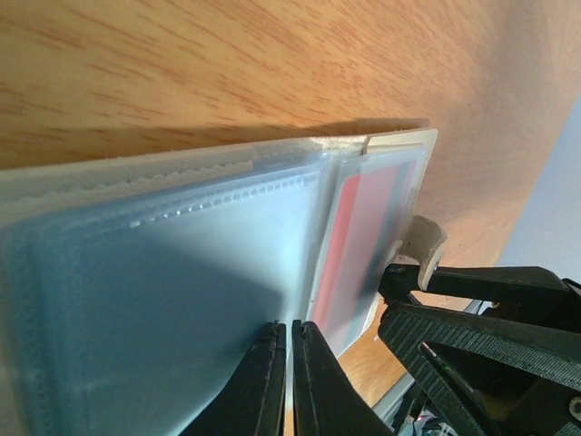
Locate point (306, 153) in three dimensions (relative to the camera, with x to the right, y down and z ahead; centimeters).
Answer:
(0.4, -1.4, 8.3)

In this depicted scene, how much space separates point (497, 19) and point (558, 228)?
60.7 cm

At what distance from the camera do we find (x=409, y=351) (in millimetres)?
131

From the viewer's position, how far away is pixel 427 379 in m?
0.132

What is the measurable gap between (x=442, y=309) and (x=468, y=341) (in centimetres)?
1.3

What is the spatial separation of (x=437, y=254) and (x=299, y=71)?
102mm

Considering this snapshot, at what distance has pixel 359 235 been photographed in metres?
0.119

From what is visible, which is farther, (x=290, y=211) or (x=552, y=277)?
(x=552, y=277)

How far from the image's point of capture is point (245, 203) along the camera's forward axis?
0.232ft

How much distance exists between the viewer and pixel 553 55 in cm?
28.3

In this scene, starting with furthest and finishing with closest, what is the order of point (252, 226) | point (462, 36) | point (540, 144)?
point (540, 144) → point (462, 36) → point (252, 226)

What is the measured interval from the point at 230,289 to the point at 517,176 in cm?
43.2

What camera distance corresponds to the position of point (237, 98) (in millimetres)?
69

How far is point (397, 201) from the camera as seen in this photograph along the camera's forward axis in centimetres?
13.4

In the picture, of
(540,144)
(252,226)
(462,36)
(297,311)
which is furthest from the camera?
(540,144)

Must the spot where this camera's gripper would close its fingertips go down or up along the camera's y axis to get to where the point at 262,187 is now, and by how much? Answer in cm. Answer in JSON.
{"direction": "up", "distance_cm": 3.9}

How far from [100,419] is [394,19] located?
0.116 metres

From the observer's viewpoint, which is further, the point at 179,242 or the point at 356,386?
the point at 356,386

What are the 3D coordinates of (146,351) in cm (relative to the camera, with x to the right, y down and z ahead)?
(-2.6, 2.5, 6.5)

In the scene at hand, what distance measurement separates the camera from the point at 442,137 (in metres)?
0.164

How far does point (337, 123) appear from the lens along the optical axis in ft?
0.316

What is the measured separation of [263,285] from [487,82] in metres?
0.168

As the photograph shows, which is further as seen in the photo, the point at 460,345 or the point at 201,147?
the point at 460,345

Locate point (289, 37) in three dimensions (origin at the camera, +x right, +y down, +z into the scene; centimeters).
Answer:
(0.0, -3.6, 7.2)

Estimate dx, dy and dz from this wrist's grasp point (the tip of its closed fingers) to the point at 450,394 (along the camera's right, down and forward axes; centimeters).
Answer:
(5.9, 3.2, 3.4)

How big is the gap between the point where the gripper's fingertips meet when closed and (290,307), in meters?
0.010

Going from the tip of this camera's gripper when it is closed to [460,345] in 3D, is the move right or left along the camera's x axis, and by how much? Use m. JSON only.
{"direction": "right", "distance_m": 0.060}
